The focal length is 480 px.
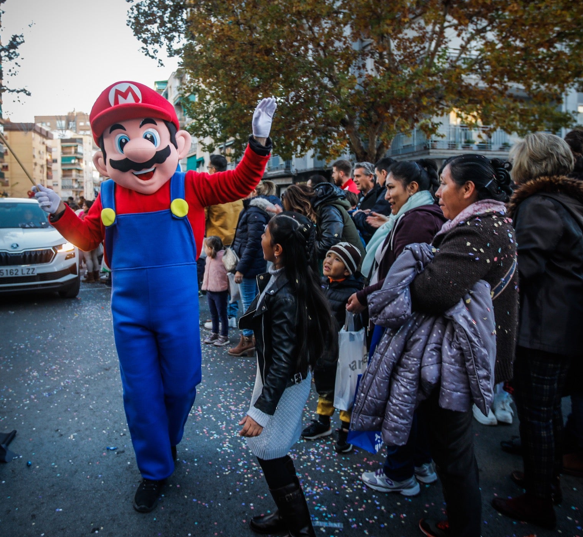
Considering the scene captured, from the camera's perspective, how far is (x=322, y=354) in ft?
8.18

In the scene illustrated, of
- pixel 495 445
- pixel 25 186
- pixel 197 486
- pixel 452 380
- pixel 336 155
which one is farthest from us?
pixel 25 186

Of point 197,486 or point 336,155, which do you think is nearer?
point 197,486

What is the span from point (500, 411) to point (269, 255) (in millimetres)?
2636

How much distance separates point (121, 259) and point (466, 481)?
2123 millimetres

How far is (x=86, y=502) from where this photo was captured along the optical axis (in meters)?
2.76

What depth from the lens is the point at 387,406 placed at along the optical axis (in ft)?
7.16

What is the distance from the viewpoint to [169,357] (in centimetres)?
279

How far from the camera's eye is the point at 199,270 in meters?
8.92

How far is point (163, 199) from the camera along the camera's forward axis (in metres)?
2.81

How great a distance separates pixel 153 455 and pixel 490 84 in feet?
35.4

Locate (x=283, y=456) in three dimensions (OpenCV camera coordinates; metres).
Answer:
(-0.04, 0.90, 2.28)

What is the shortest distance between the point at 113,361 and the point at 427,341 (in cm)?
419

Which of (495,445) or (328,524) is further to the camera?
(495,445)

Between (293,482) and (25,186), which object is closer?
(293,482)

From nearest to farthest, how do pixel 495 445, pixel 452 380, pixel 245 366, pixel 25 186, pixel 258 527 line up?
pixel 452 380 → pixel 258 527 → pixel 495 445 → pixel 245 366 → pixel 25 186

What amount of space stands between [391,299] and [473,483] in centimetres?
88

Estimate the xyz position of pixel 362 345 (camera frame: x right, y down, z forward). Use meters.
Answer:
(0.46, 0.49, 3.04)

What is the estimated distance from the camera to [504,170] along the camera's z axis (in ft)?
7.29

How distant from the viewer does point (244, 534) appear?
2.49 meters

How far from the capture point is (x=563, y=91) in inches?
421

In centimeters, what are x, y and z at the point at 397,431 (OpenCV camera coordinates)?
(47, 73, 212)

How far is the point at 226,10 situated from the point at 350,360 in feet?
34.6
